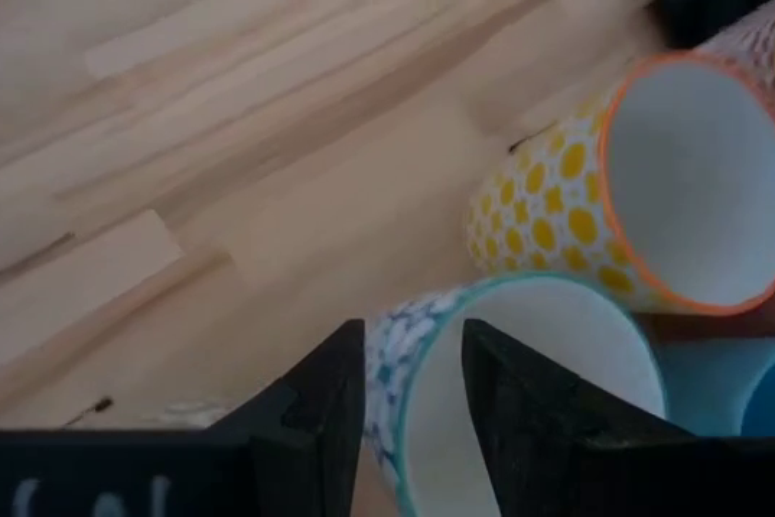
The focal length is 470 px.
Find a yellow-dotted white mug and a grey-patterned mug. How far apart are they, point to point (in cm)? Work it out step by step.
Yellow-dotted white mug: pixel (618, 223), depth: about 14.0 cm
Grey-patterned mug: pixel (540, 306), depth: about 15.4 cm
Difference in the image plane: about 3.2 cm
Depth difference = 15.4 - 14.0 = 1.4 cm
Straight-line distance = sqrt(difference in the image plane^2 + depth difference^2) = sqrt(3.2^2 + 1.4^2) = 3.5 cm
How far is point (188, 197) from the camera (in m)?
0.341
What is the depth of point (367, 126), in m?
0.388
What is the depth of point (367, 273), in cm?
37.7
